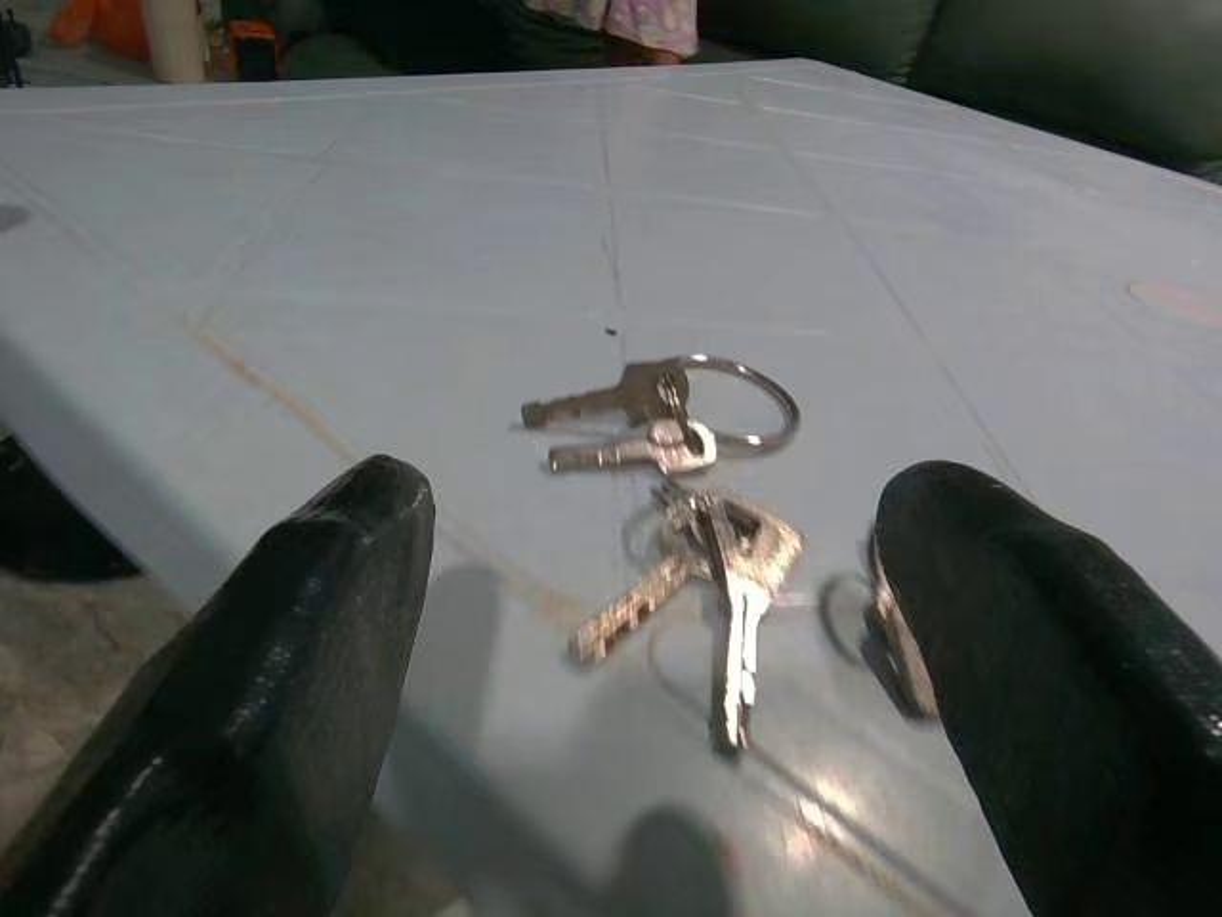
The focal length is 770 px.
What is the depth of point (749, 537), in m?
0.160
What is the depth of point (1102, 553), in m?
0.070
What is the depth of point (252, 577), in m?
0.068
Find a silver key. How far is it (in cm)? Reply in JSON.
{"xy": [663, 444], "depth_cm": 17.9}
